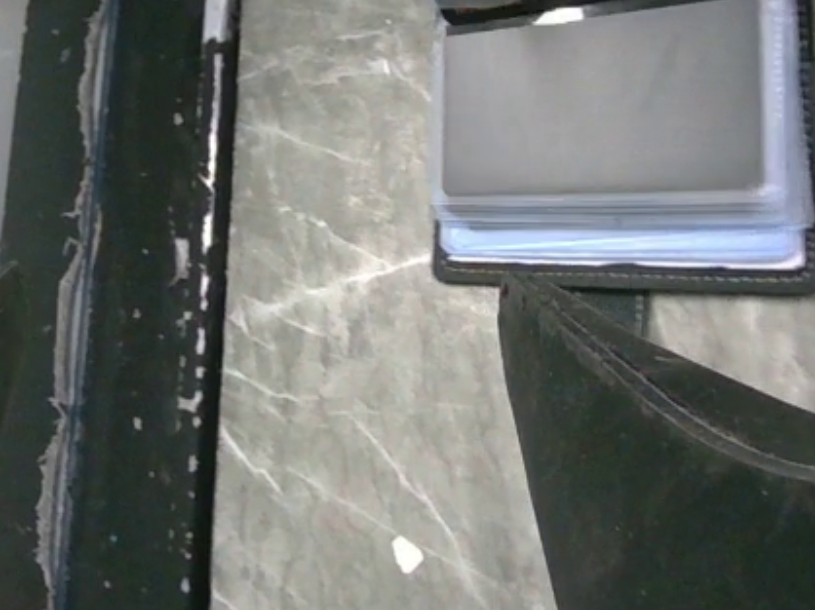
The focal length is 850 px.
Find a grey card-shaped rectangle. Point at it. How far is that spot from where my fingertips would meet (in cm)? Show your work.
Where the fingertips would meet: pixel (257, 291), depth ~ 14.9 cm
Grey card-shaped rectangle: pixel (599, 106), depth ~ 23.0 cm
Ahead = object depth - fingertip depth = 23.0 - 14.9 = 8.1 cm
Right of the fingertips ~ 9.0 cm
Down from the fingertips ~ -4.0 cm
Total distance = sqrt(ahead**2 + right**2 + down**2) = sqrt(8.1**2 + 9.0**2 + (-4.0)**2) = 12.8 cm
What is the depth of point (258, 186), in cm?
31.1
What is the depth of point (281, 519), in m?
0.276
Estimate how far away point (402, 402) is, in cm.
26.2
